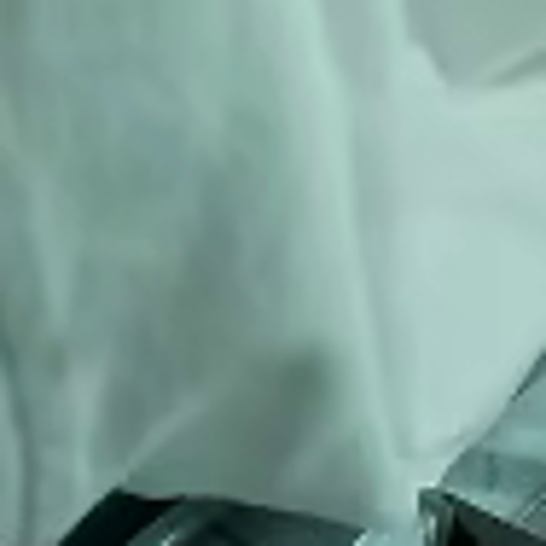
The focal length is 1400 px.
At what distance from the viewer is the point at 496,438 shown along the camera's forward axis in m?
0.347

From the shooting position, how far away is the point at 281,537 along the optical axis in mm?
298

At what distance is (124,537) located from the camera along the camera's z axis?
26.2 centimetres

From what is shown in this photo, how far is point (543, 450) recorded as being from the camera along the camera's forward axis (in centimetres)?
36.5

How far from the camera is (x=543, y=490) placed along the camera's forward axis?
0.369 meters
